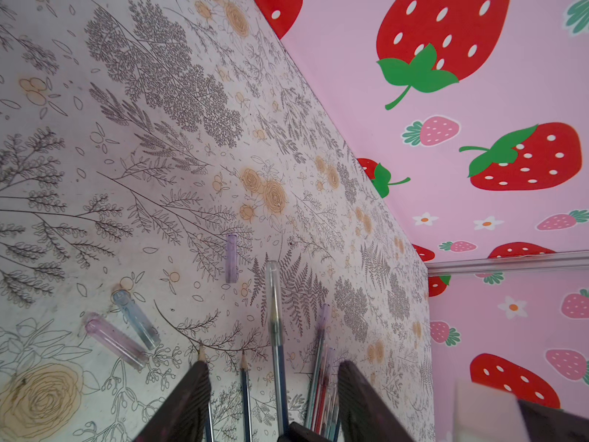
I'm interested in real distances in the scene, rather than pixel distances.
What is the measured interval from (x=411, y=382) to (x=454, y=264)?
429 millimetres

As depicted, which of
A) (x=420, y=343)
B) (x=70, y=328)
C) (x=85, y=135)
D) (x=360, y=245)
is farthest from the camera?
(x=420, y=343)

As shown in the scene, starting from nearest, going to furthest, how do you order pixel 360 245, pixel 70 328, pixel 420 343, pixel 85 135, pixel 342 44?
pixel 70 328, pixel 85 135, pixel 342 44, pixel 360 245, pixel 420 343

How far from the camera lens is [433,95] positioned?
1.484 feet

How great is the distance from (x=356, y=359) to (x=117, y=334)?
1.153ft

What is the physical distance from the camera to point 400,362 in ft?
1.728

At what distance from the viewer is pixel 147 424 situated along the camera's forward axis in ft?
0.192

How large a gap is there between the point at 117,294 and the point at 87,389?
0.055 meters

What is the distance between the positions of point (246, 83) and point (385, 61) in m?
0.249

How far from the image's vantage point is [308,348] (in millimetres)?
310

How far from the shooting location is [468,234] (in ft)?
2.367

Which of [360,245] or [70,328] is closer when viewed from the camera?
[70,328]

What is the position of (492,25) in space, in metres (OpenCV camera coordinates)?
(0.271, -0.252, 0.371)

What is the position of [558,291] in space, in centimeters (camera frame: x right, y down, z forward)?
(67.9, 17.0, 68.5)

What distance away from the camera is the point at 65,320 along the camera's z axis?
0.460ft

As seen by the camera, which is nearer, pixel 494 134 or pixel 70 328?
pixel 70 328

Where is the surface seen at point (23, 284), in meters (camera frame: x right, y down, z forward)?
(-0.156, 0.034, 0.129)

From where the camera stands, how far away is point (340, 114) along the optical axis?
505mm

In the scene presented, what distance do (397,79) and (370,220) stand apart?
0.246m

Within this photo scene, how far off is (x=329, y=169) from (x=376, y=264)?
21.4cm

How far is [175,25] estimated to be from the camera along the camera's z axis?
0.246 metres

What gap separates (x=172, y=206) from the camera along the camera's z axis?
0.680 ft

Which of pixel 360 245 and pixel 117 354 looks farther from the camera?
pixel 360 245
